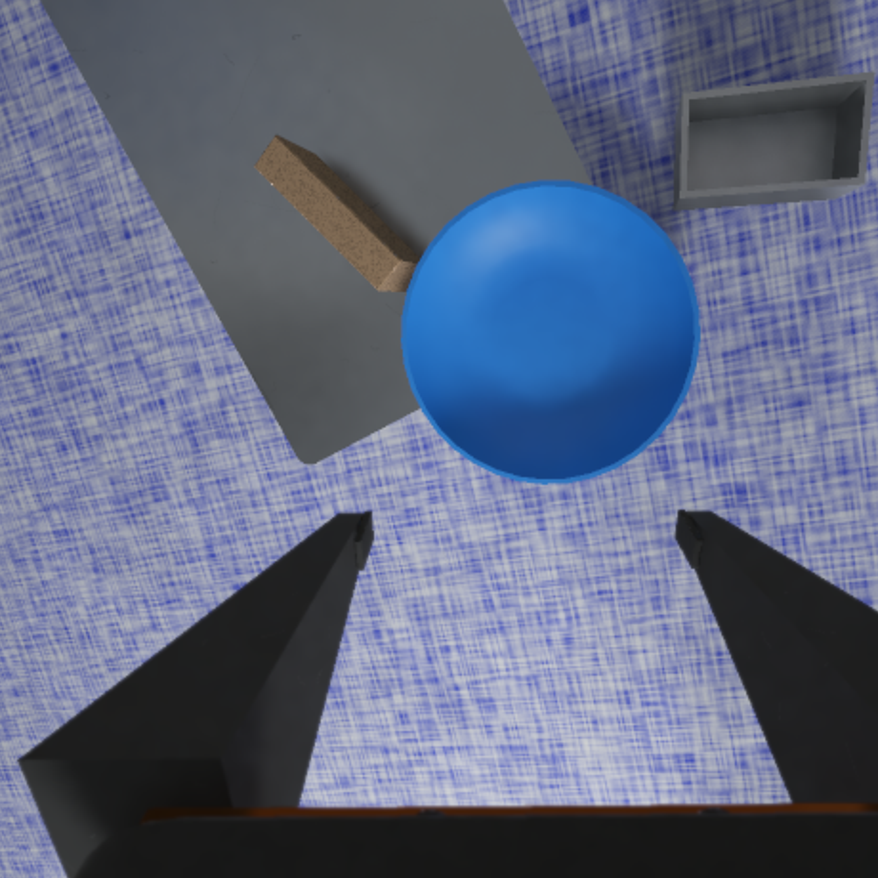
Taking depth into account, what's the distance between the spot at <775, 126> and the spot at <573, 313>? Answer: About 13.8 centimeters.
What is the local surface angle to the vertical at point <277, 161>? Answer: About 90 deg.
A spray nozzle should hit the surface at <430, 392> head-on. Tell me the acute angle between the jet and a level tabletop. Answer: About 39 deg.
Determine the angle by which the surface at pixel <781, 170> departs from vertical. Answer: About 90 deg.
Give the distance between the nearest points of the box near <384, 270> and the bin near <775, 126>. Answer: About 14.5 centimeters.
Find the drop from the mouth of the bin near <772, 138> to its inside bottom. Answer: About 3.7 centimeters.
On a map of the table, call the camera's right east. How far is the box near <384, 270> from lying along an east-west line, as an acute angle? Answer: About 42 deg.
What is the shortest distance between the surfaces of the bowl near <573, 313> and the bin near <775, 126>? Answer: About 1.4 centimeters.
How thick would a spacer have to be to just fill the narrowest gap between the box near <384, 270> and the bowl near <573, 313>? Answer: About 0.4 centimeters.
